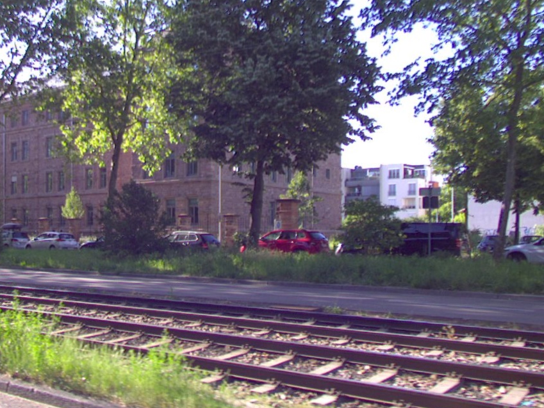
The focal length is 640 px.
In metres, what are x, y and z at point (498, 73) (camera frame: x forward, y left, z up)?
(24.15, -7.78, 4.44)

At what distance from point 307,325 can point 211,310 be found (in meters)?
2.15

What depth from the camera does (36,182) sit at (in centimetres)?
6802

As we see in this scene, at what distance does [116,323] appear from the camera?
37.4 ft

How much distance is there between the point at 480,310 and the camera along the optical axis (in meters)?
14.6

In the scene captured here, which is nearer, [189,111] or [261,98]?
[261,98]

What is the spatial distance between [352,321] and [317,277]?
8.39m

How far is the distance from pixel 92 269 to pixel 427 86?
1426cm

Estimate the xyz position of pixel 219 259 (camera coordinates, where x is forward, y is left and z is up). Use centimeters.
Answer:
(2380, 200, -202)

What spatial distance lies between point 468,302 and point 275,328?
7710 millimetres

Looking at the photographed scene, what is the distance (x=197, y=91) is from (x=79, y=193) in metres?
40.3

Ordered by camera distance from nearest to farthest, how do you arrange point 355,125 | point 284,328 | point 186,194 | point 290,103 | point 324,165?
point 284,328 → point 290,103 → point 324,165 → point 355,125 → point 186,194

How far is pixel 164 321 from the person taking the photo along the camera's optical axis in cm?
1117

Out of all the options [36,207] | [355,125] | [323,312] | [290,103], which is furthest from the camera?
[36,207]

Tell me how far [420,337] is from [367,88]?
2004 centimetres

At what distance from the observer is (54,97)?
32584 millimetres

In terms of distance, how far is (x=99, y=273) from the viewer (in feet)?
81.2

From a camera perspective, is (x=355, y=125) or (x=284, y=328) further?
(x=355, y=125)

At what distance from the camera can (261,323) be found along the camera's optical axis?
1162cm

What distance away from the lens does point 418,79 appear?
23.0m

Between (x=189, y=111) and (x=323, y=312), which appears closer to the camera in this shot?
(x=323, y=312)

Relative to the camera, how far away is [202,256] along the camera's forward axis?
25.8 metres

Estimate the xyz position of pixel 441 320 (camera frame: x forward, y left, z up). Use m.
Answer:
(12.04, -2.95, -2.03)
